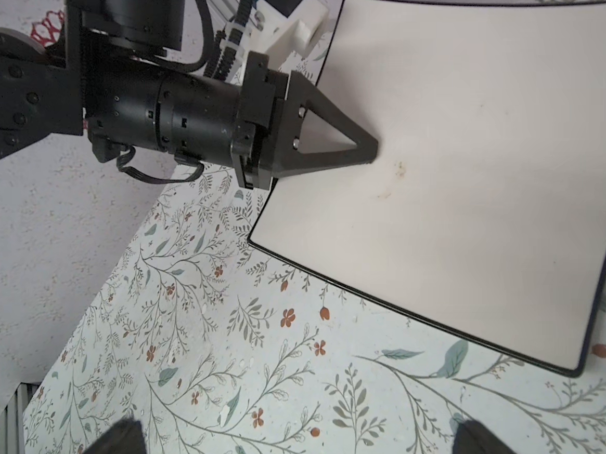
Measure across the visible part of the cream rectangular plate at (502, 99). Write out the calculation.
Real size ≈ 22.5 cm
Edge pixels: (412, 316), (496, 5)
Size in pixels = √((496 - 412)² + (316 - 5)²) = 322 px
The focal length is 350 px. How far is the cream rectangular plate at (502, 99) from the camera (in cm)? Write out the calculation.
Distance from the camera = focal length · real size / size in pixels = 350 · 22.5 / 322 = 24.5 cm
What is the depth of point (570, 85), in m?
0.225
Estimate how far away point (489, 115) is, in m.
0.243
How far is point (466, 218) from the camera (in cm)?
23.4
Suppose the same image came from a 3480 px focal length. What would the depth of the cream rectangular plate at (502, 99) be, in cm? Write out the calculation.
Distance from the camera = focal length · real size / size in pixels = 3480 · 22.5 / 322 = 243.2 cm
